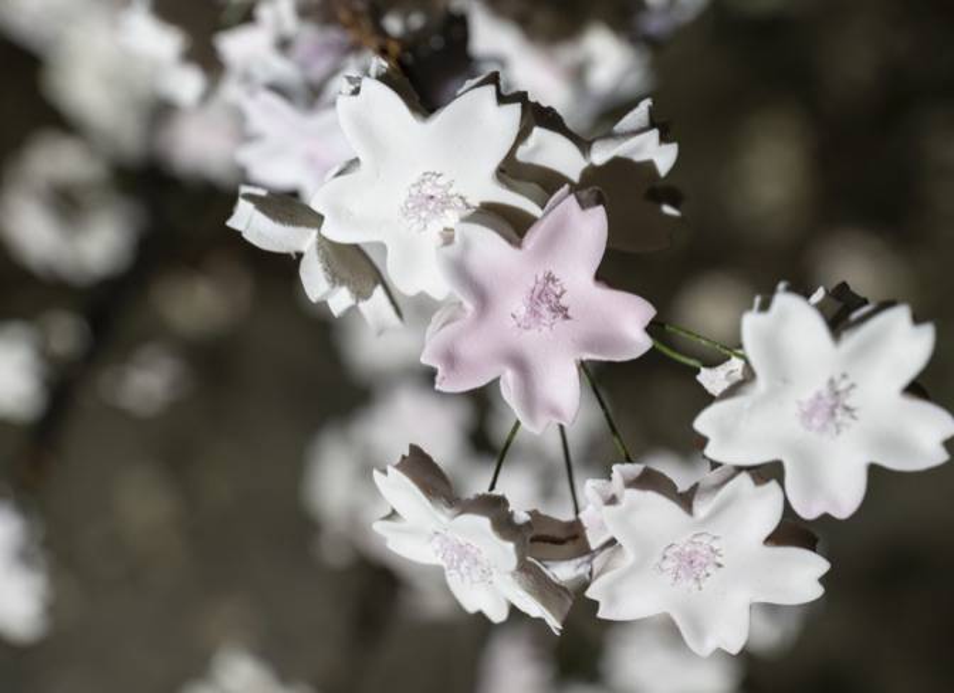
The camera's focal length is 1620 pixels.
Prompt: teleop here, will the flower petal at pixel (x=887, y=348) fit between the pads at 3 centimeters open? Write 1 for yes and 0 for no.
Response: 1

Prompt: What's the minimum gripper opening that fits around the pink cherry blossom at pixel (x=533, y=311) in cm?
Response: 3.3 centimeters

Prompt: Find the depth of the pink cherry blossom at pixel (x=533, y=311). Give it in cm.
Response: 23.6 centimeters

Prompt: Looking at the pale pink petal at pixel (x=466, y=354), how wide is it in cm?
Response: 1.3 centimeters

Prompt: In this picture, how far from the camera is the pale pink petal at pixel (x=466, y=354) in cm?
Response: 23.6 centimeters

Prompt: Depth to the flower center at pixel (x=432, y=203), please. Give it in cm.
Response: 24.1 centimeters

